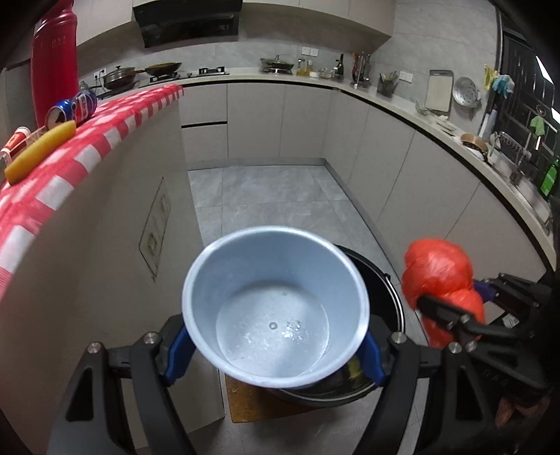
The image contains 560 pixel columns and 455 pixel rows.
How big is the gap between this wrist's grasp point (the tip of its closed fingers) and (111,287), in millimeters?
171

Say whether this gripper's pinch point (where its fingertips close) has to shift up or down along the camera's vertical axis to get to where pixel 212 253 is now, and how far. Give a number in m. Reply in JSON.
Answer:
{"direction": "up", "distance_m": 0.027}

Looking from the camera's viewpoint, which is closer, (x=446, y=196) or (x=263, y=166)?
(x=446, y=196)

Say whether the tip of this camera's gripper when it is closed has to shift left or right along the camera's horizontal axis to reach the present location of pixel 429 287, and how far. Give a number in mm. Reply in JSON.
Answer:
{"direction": "right", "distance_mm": 118}

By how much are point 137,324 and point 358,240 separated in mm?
1292

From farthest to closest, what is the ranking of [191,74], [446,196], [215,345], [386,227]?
[191,74] > [386,227] > [446,196] > [215,345]

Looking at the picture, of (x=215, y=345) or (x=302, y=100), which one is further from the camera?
(x=302, y=100)

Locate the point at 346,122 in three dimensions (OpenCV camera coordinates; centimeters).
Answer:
(54.6, -85.9, 135.0)

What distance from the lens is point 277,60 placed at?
1.380 meters

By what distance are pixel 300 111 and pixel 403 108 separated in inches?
33.09

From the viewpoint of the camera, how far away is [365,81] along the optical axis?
5.165 ft

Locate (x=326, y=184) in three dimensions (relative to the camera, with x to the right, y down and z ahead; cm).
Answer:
(43.9, -44.8, 169.5)

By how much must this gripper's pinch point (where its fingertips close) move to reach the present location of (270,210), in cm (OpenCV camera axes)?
(-1.7, -22.5, 128.6)

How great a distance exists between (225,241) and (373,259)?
125.8 cm

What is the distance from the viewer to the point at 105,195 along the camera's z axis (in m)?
0.166

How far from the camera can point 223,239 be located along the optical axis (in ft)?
0.364

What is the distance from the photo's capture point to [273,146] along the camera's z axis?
1.689 metres

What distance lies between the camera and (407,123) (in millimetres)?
808

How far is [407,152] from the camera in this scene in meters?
0.860

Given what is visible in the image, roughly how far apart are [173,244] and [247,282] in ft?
1.202

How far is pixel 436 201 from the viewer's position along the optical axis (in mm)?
745

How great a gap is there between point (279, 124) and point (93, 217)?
1677 millimetres

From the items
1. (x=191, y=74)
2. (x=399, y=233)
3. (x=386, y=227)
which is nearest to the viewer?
(x=399, y=233)

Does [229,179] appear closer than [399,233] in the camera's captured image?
No

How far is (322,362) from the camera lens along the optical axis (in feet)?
0.284

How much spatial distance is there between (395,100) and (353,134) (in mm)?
526

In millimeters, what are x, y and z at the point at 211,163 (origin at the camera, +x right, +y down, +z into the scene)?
(-523, -644, 1695)
